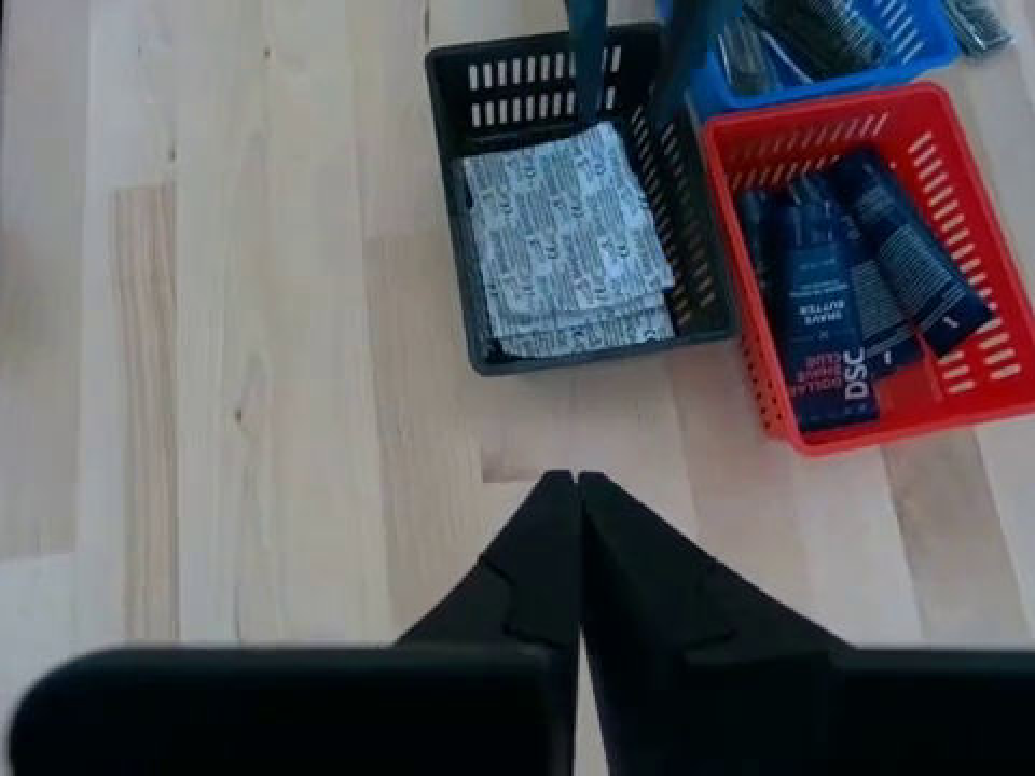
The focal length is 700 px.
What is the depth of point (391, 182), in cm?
35.7
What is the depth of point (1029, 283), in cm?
34.8
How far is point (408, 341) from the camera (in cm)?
33.8
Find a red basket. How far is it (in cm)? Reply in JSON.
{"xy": [975, 386], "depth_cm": 30.9}
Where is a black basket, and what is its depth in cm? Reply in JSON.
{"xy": [505, 78], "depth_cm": 33.1}
